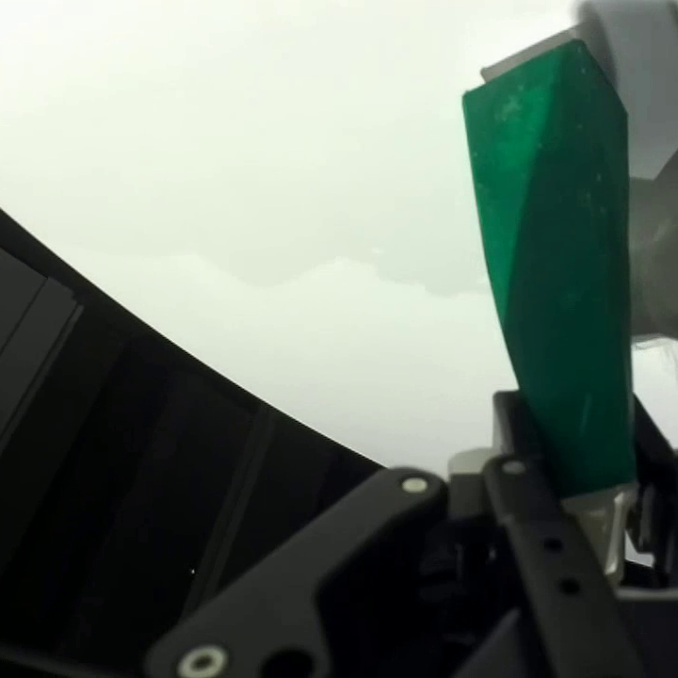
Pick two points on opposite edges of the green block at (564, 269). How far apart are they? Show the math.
Physical size ≈ 2.9 cm
Opposite edges: (490, 280), (627, 260)
Size in pixels = √((627 - 490)² + (280 - 260)²) = 138 px
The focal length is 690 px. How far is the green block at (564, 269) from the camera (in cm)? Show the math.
Depth = focal length × physical size / size in pixels = 690 × 2.9 / 138 = 14.5 cm
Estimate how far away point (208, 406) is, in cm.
228.6
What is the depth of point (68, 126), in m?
0.25
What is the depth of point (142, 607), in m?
1.93
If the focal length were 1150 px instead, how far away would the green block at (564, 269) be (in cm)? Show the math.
Depth = focal length × physical size / size in pixels = 1150 × 2.9 / 138 = 24.2 cm
